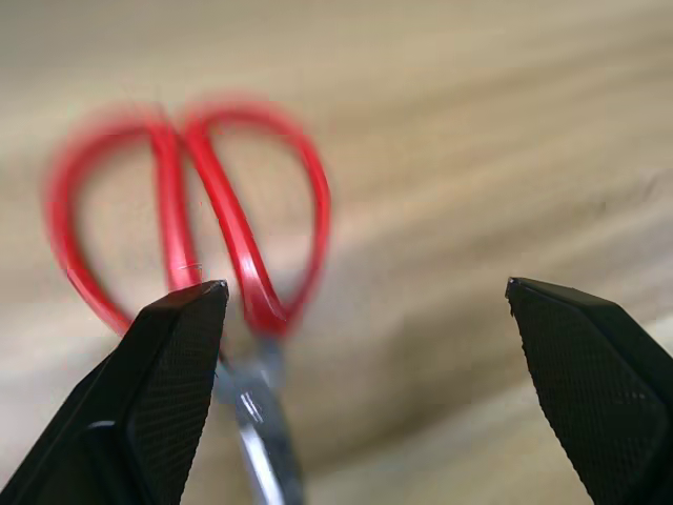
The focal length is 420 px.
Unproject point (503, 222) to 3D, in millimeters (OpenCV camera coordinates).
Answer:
(66, -13, 165)

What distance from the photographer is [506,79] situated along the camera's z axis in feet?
0.59

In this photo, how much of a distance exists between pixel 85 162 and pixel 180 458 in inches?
4.34

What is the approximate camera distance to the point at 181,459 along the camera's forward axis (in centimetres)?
7.0

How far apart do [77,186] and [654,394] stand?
0.16 m

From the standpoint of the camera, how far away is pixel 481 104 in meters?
0.17

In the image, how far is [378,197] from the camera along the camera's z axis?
6.15 inches

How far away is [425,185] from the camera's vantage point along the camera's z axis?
0.16 m

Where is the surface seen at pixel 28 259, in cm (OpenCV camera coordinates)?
(-9.7, 0.2, 12.9)

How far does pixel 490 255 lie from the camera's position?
0.16 meters

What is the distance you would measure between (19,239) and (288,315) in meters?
0.09

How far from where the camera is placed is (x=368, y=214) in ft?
0.51

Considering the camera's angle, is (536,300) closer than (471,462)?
Yes

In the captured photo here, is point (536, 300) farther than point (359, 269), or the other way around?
point (359, 269)

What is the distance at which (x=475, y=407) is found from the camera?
0.14 m

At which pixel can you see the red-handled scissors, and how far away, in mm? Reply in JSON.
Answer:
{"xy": [239, 234], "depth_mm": 141}

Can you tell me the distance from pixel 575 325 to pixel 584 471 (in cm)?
2.6
